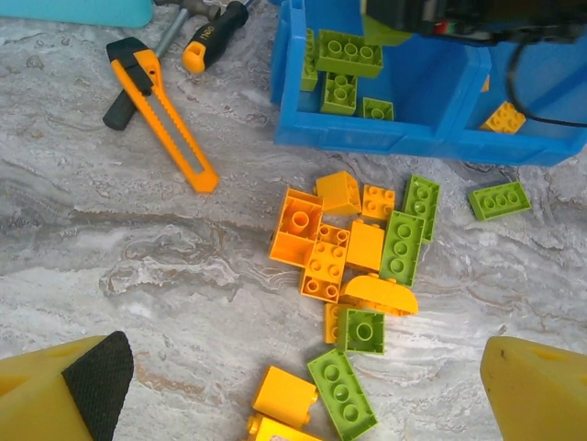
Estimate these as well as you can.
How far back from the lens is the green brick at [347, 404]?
10.9 inches
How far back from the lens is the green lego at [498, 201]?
14.7 inches
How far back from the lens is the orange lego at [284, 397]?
10.3 inches
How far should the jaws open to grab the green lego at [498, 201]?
1.2 inches
